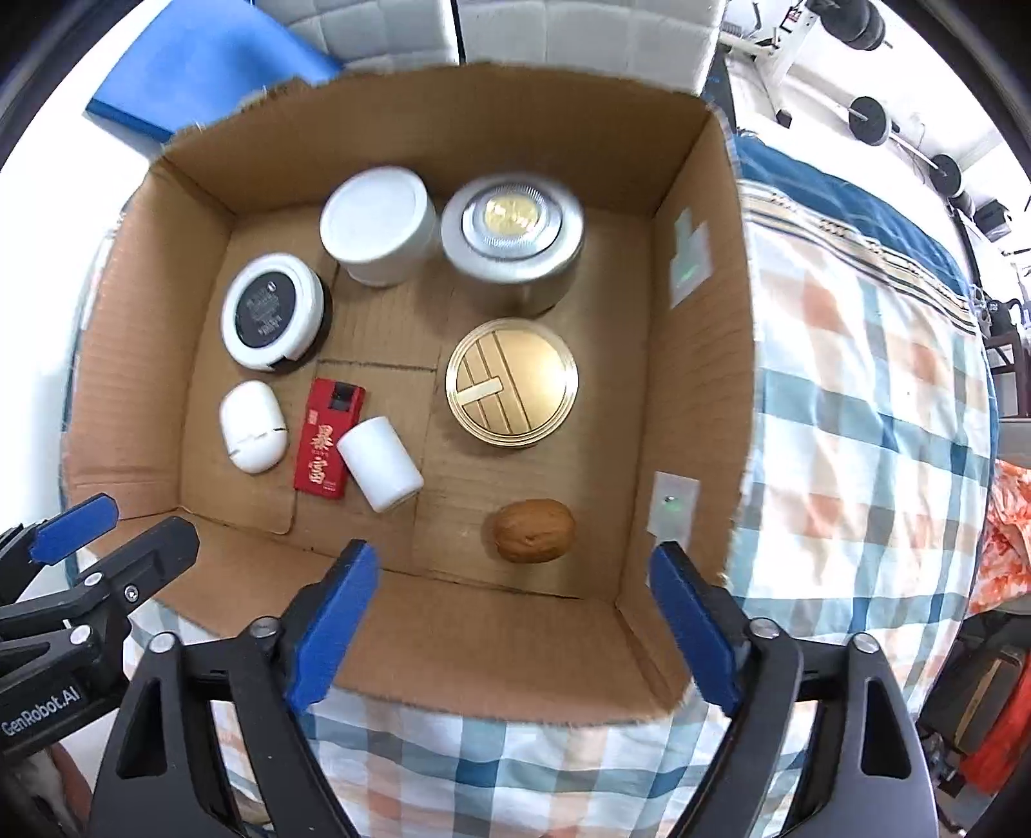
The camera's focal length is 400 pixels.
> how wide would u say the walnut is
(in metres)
0.040
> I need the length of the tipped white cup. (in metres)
0.046
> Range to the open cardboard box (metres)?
0.148
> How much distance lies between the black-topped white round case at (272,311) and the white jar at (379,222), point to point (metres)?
0.082
